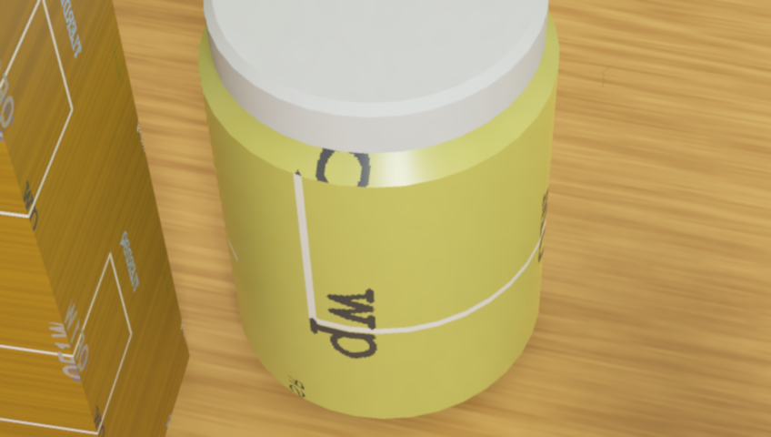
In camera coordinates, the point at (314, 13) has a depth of 34 cm.
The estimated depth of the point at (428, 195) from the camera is 34 cm.
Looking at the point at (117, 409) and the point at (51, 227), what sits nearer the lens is the point at (51, 227).
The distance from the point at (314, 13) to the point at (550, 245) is 13 cm.
